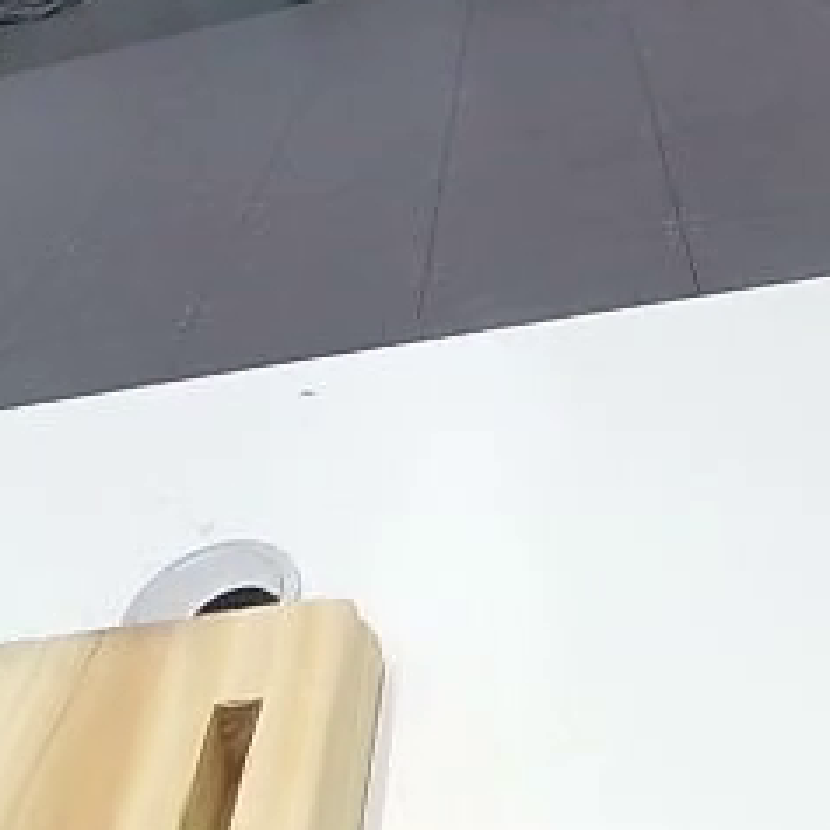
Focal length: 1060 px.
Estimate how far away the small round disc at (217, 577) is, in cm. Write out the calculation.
True size ≈ 5.2 cm
Endpoints: (140, 590), (295, 564)
Size in pixels = √((295 − 140)² + (590 − 564)²) = 157 px
Depth = focal length × true size ÷ size in pixels = 1060 × 5.2 ÷ 157 = 35.1 cm
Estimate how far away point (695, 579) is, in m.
0.293
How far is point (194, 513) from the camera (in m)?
0.376
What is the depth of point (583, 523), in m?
0.322
